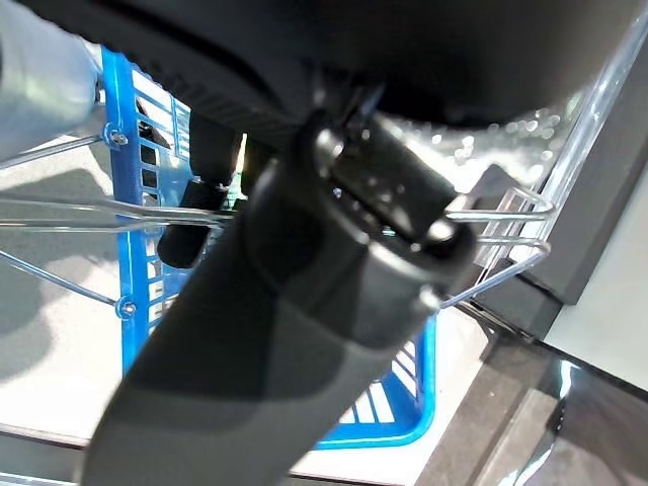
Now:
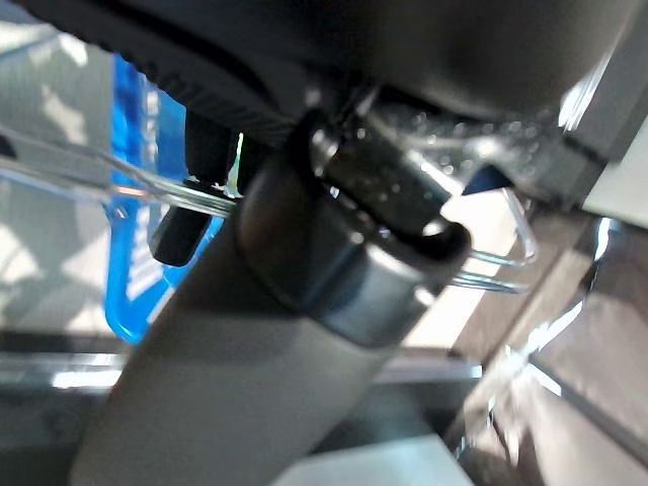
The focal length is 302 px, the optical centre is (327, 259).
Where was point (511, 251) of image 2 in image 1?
[477, 380]
